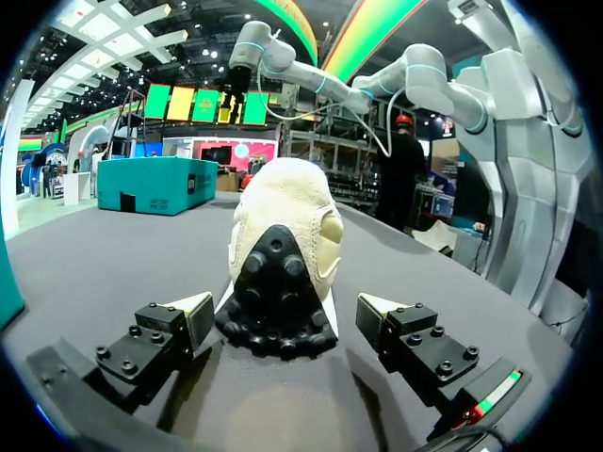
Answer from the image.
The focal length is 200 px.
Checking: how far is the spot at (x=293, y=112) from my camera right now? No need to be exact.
The depth is 216 cm.
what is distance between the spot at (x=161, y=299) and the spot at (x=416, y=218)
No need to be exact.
~494 cm
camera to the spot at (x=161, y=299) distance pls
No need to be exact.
Looks like 14 cm.
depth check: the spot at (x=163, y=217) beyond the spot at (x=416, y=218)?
no
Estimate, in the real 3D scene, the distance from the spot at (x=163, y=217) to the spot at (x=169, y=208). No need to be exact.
It comes to 3 cm.
